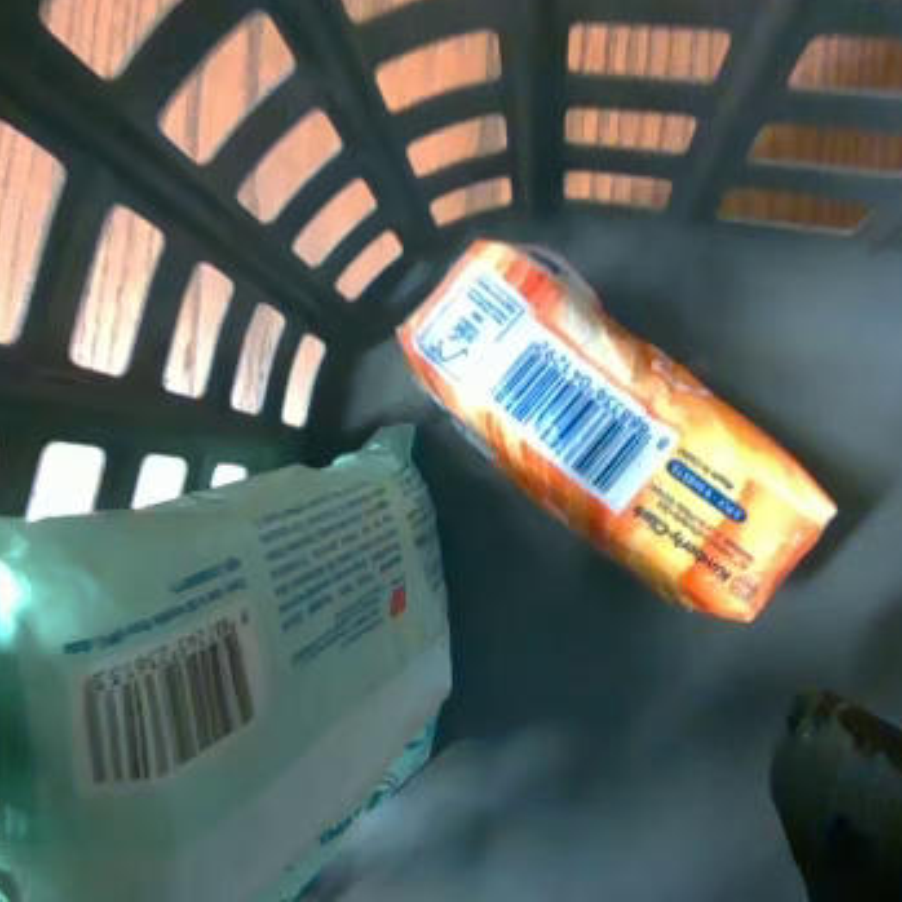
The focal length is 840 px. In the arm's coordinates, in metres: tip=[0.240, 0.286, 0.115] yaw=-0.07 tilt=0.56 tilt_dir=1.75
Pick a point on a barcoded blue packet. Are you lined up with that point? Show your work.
Barcoded blue packet: at (192, 644)
Where the gripper would land: (431, 621)
Offset right in the image ≈ -0.022 m
Offset up in the image ≈ 0.009 m (as if seen from straight overhead; perspective puts the point's pixel below the landing spot)
Image right, in the arm's axes = (cos(yaw), sin(yaw)) = (cos(-0.07), sin(-0.07)) = (0.998, -0.070)
Image up, in the arm's axes = (-sin(yaw), cos(yaw)) = (0.070, 0.998)
Move = offset right · image right + offset up · image up = -0.022 · (0.998, -0.070) + 0.009 · (0.070, 0.998) = (-0.021, 0.011) m
New position = tip + move = (0.240, 0.286) + (-0.021, 0.011) = (0.219, 0.297) m
Distance to move = √((-0.021)² + 0.011²) = 0.024 m
Lined up (within 0.02 m)? 0.024 ≥ 0.02, so no
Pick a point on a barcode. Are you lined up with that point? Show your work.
Barcode: at (169, 704)
Where the gripper would land: (431, 621)
Offset right in the image ≈ -0.023 m
Offset up in the image ≈ 0.002 m
Image right, in the arm's axes = (cos(yaw), sin(yaw)) = (cos(-0.07), sin(-0.07)) = (0.998, -0.070)
Image up, in the arm's axes = (-sin(yaw), cos(yaw)) = (0.070, 0.998)
Move = offset right · image right + offset up · image up = -0.023 · (0.998, -0.070) + 0.002 · (0.070, 0.998) = (-0.023, 0.004) m
New position = tip + move = (0.240, 0.286) + (-0.023, 0.004) = (0.217, 0.290) m
Distance to move = √((-0.023)² + 0.004²) = 0.023 m
Lined up (within 0.02 m)? 0.023 ≥ 0.02, so no
